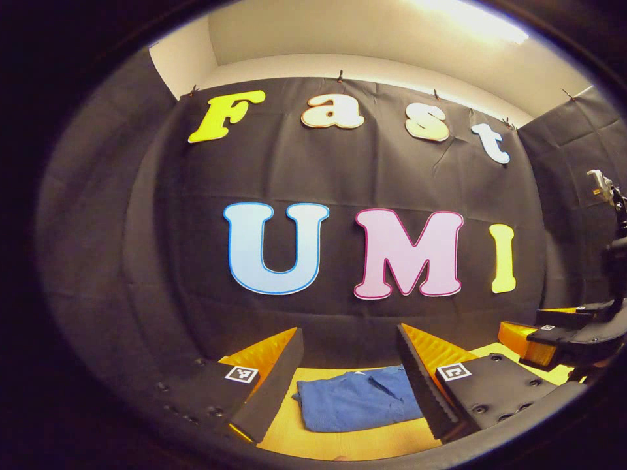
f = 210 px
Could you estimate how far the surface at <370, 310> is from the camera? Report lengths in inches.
~21.9 inches
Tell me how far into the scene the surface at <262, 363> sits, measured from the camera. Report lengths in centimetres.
~8.5 centimetres
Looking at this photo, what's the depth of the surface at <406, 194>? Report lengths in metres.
~0.576 metres
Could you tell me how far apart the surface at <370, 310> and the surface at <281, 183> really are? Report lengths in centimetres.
~49.4 centimetres
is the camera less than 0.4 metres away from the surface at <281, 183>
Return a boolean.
false
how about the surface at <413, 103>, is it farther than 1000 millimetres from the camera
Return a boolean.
false
